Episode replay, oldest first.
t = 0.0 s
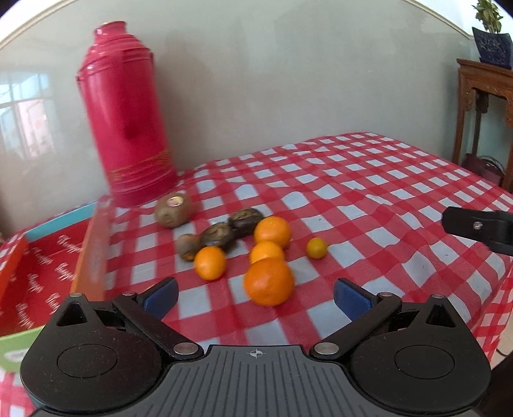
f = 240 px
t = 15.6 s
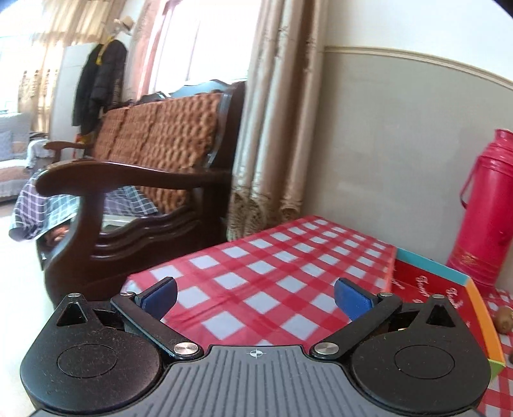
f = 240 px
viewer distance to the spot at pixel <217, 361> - 0.056 metres.
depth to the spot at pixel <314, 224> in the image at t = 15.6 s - 0.594 metres.
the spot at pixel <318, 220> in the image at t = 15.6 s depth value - 0.624 metres.
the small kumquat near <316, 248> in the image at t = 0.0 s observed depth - 0.232 metres.
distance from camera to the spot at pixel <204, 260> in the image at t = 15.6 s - 0.341 metres.
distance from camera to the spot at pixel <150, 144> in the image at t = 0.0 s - 0.378 metres.
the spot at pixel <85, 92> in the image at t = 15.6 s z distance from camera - 1.416 metres.
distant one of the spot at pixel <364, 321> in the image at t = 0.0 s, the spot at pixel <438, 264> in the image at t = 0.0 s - The spot at pixel <438, 264> in the image at t = 0.0 s.
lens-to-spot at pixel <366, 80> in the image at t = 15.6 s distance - 0.548 metres.
